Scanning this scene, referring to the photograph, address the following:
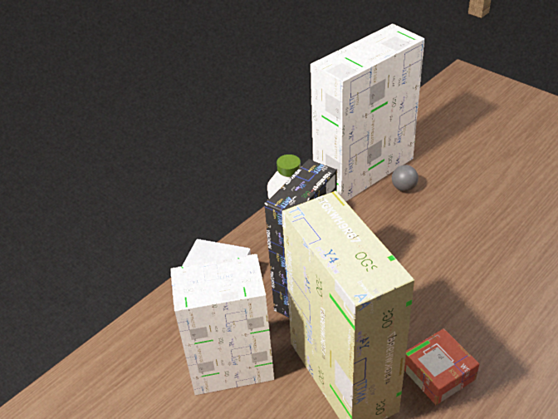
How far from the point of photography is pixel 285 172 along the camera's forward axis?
2.916 ft

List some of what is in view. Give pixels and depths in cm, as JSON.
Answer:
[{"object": "box", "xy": [346, 308], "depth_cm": 62.5}]

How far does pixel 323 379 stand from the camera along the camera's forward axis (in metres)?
0.772

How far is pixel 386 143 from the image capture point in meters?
1.027

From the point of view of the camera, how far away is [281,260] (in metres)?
0.811

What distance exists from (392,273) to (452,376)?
8.04 inches

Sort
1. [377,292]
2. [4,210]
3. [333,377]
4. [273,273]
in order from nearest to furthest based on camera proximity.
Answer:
[377,292]
[333,377]
[273,273]
[4,210]

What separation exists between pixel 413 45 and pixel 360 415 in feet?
1.649

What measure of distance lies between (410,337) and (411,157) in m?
0.349

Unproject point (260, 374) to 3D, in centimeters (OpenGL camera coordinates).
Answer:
(-2.1, -18.8, -79.8)

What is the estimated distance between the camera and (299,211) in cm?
69.8

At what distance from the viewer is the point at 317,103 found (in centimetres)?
95.3

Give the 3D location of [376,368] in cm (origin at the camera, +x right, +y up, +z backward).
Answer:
(9.7, -15.8, -68.8)

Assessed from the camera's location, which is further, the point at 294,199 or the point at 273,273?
the point at 273,273

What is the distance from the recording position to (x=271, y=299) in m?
0.901

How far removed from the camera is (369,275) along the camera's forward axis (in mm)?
629

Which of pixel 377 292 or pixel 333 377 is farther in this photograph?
pixel 333 377

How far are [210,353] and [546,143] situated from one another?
0.674 m
